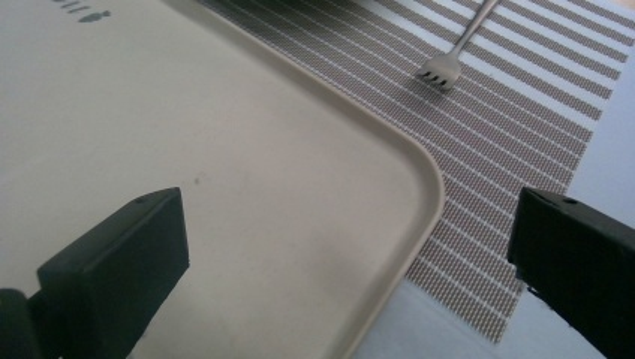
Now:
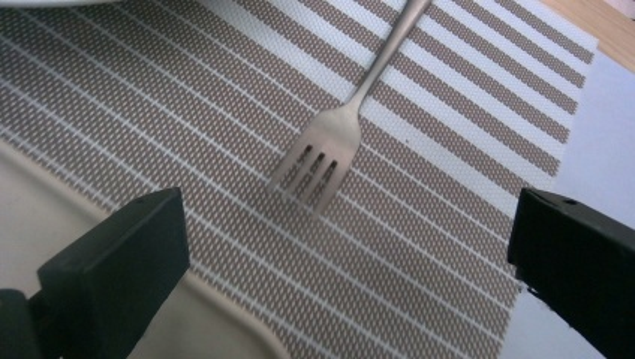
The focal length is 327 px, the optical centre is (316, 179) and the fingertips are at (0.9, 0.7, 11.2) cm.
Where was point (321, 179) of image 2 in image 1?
[437, 90]
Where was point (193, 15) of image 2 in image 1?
[354, 9]
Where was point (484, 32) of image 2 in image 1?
[546, 13]
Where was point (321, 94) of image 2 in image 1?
[432, 49]
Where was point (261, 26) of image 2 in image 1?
[393, 14]
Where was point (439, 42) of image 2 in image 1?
[511, 20]
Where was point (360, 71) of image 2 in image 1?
[456, 36]
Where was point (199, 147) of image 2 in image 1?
[366, 71]
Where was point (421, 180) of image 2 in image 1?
[502, 95]
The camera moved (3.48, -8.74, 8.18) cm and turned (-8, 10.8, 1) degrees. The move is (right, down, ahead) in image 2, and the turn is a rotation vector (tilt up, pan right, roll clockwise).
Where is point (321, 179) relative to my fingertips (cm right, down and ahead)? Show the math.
In image 1: (437, 90)
Lens distortion: small
Without the rotation = (437, 90) rotated by (8, -10.8, -1) degrees = (373, 43)
Shift in y = 43 − 179 = -136 px
Pixels from centre = 43 − 179 = -136 px
Depth = (focal length × move down − pixels from centre × move ahead) / shift = (327 × (-8.74) − (-136) × 8.18) / (-136) = (-2857.98 − (-1112.48)) / (-136) = -1745.5 / (-136) = 12.8 cm
Right of the camera = (x − centre x) × depth / focal length = (321 − 316) × 12.8 / 327 = 0.2 cm
Down from the camera = (y − centre y) × depth / focal length = (179 − 179) × 12.8 / 327 = 0.0 cm
Offset = (right, down, depth) − fingertips = (0.2, 0.0, 12.8) − (0.9, 0.7, 11.2) = (-0.7, -0.7, 1.6) cm
Between the fingers? no
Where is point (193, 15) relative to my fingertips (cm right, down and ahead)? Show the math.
In image 1: (354, 9)
Lens distortion: small
Without the rotation = (354, 9) rotated by (8, -10.8, -1) degrees = (289, -53)
Shift in x = 289 − 193 = 96 px
Pixels from centre = 289 − 316 = -27 px
Depth = (focal length × move right − pixels from centre × move ahead) / shift = (327 × 3.48 − (-27) × 8.18) / 96 = (1137.96 − (-220.86)) / 96 = 1358.82 / 96 = 14.2 cm
Right of the camera = (x − centre x) × depth / focal length = (193 − 316) × 14.2 / 327 = -5.3 cm
Down from the camera = (y − centre y) × depth / focal length = (15 − 179) × 14.2 / 327 = -7.1 cm
Offset = (right, down, depth) − fingertips = (-5.3, -7.1, 14.2) − (0.9, 0.7, 11.2) = (-6.2, -7.8, 3.0) cm
Between the fingers? no
